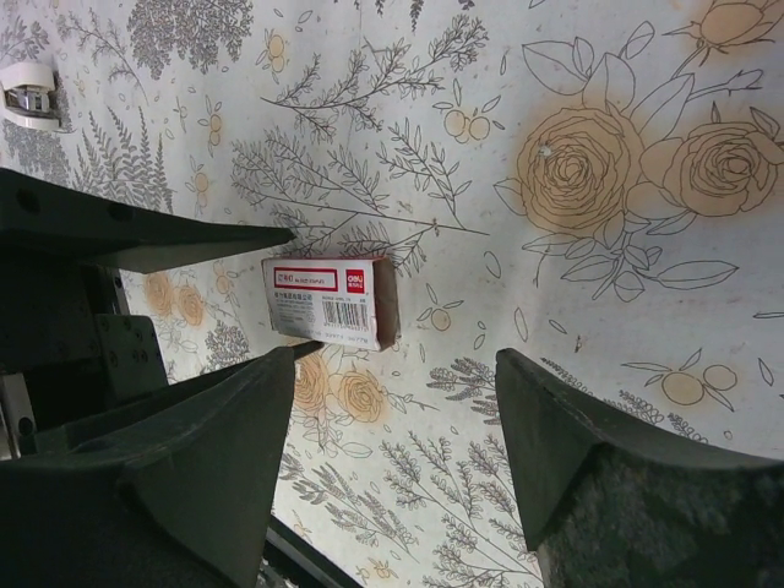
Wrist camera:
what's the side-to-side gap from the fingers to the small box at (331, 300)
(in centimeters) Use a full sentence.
The arm's lateral step to align the jaws with the small box at (331, 300) is 2.8 cm left.
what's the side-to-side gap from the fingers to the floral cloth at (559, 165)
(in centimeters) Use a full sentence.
The arm's lateral step to align the jaws with the floral cloth at (559, 165) is 5.5 cm right.
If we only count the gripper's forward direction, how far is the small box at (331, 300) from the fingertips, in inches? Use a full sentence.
Along the gripper's pointing direction, the small box at (331, 300) lies ahead of the fingertips by 2.1 in.
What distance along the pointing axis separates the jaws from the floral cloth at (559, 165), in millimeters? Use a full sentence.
Looking down the gripper's axis, the fingertips are behind the floral cloth at (559, 165) by 55 mm.
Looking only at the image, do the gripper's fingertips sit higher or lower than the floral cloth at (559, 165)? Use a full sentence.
In the image, the gripper's fingertips appear lower than the floral cloth at (559, 165).
